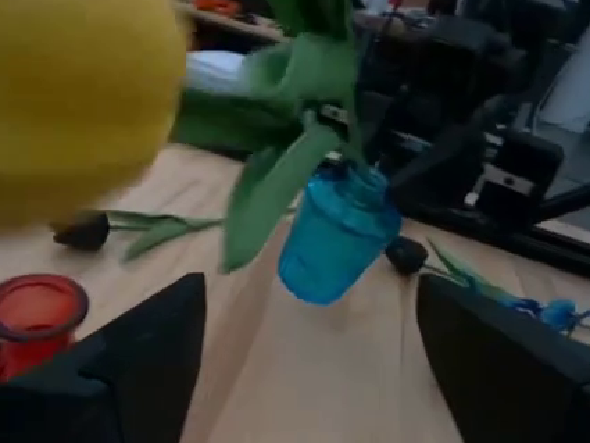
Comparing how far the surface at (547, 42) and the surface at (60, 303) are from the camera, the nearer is the surface at (60, 303).
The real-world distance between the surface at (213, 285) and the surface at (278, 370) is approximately 3.8 inches.
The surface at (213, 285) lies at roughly 14.7 inches from the camera.
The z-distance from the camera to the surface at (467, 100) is 12.5 inches.
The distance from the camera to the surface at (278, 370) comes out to 12.4 inches.
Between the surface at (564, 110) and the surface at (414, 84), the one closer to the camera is the surface at (414, 84).
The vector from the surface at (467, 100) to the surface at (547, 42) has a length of 3.6 inches.
